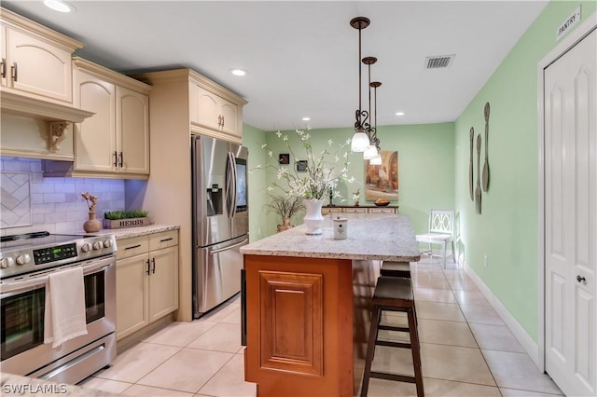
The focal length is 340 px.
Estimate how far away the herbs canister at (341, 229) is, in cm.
232.8
